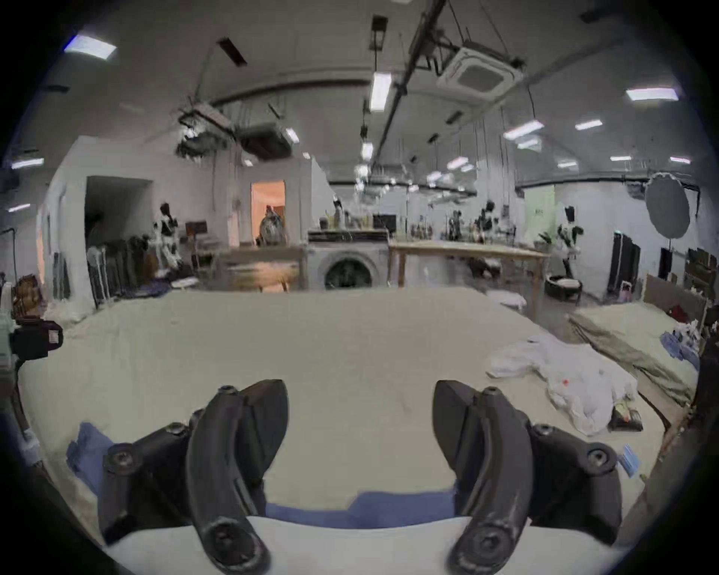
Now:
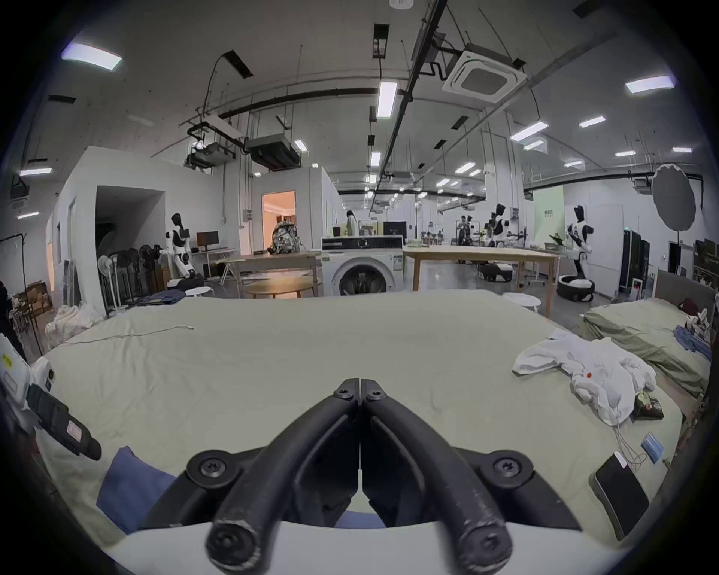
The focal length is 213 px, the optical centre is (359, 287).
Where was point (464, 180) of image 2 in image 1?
[456, 176]
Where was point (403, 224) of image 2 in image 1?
[393, 216]
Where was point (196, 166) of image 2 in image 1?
[186, 154]
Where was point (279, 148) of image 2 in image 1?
[271, 138]
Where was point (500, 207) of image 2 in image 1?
[490, 203]
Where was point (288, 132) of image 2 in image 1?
[280, 121]
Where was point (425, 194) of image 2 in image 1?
[416, 188]
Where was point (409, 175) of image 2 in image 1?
[400, 167]
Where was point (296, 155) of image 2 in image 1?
[287, 145]
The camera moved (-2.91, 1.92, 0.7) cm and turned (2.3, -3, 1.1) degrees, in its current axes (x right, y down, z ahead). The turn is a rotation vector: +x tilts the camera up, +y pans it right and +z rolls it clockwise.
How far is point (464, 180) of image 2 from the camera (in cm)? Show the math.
Same point in image 1: (456, 176)
Lens distortion: too large to triangulate
Depth ≈ 719.5 cm
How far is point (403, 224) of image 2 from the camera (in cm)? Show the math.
Same point in image 1: (393, 216)
Lens distortion: small
With the camera's turn undone = (393, 216) rotated by (-2.3, 3, -1.1) degrees = (403, 224)
Disparity in x = 403 − 403 = 0 px, too small to triangulate
Depth ≈ 787.7 cm
